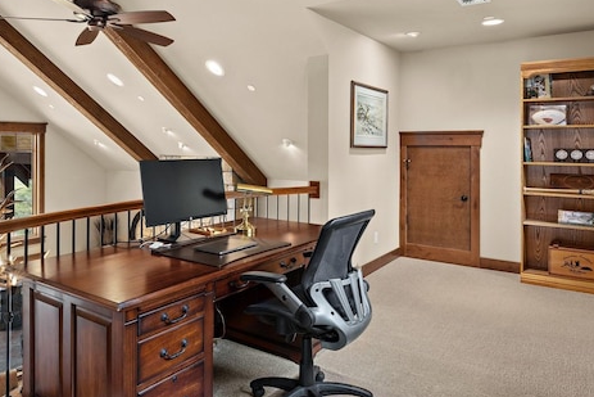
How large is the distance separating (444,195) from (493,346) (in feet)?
9.02

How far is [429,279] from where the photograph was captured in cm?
532

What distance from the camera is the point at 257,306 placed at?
98.7 inches

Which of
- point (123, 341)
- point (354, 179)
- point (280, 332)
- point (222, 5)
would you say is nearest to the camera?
point (123, 341)

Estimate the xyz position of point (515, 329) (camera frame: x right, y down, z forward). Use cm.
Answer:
(162, 98, 387)

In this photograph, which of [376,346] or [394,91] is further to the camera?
[394,91]

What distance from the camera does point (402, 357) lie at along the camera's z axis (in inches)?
130

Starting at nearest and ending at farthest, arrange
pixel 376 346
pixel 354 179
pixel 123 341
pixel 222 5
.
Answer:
pixel 123 341 < pixel 376 346 < pixel 222 5 < pixel 354 179

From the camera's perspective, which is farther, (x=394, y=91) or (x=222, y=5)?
(x=394, y=91)

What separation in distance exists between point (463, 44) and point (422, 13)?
1488 millimetres

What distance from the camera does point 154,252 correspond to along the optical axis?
2650 mm

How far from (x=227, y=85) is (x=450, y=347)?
3422 millimetres

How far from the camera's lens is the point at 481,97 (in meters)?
5.72

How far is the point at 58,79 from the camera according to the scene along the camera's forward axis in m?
6.58

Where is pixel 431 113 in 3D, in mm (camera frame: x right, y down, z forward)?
(1546, -972, 6039)

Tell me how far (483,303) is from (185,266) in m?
3.06

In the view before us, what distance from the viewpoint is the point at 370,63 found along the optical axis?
540 cm

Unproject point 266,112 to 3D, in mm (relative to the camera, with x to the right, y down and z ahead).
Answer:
(-334, -916, 5495)

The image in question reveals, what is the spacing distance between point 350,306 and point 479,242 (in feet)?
12.7

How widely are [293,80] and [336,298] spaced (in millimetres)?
3020

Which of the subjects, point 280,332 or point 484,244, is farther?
point 484,244

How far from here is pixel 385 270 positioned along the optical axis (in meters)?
5.65

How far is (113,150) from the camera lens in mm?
8203
